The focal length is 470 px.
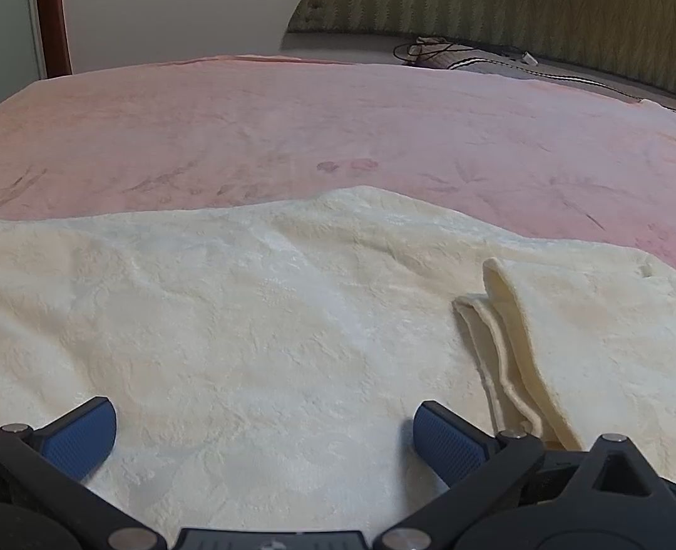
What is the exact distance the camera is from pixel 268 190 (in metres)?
0.293

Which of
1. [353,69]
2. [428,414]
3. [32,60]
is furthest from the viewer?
[32,60]

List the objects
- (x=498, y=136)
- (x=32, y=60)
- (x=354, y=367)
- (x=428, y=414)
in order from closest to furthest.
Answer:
(x=428, y=414) → (x=354, y=367) → (x=498, y=136) → (x=32, y=60)

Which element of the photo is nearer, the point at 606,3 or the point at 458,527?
the point at 458,527

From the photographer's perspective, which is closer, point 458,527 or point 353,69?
point 458,527

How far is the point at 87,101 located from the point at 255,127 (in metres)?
0.222

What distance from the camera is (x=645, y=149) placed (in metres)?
0.497

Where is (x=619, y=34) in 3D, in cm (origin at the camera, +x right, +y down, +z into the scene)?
(106.1, -87.3, 131.1)

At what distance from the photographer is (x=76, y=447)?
0.101 metres

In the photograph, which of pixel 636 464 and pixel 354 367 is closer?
pixel 636 464

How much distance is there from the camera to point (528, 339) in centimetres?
16.9

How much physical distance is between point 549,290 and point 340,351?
0.110 metres

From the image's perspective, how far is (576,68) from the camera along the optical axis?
138.7cm

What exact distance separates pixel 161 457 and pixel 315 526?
0.053 meters

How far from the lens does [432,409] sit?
131mm

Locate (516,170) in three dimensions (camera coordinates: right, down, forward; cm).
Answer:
(15.4, -8.9, 37.2)

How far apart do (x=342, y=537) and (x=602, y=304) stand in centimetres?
20.2

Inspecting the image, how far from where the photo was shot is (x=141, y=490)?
4.70 inches

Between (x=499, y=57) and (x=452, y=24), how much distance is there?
213mm

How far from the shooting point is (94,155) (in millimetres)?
322

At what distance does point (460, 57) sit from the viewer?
1.101 m

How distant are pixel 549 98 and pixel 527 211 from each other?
433 mm

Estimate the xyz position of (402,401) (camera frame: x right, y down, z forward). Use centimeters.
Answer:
(2.3, 4.4, 15.9)
